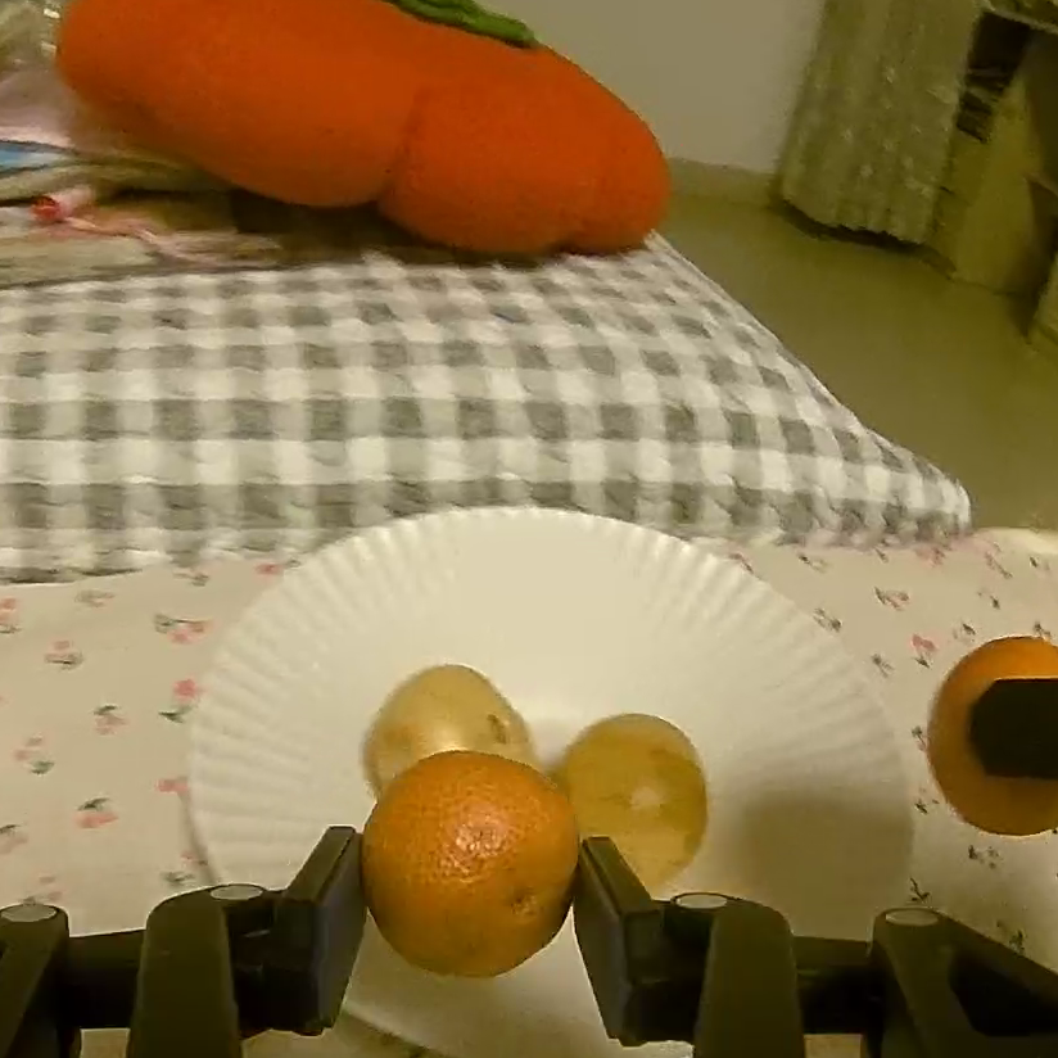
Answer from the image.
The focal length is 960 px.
If only a small saucer is free to put one down on, which would fit on it less easily, the small orange fruit at (470, 848) or the orange pumpkin cushion at (292, 84)?
the orange pumpkin cushion

Which would take less wrapping paper to cover completely, the small orange fruit at (470, 848) or the orange pumpkin cushion at (292, 84)?
the small orange fruit

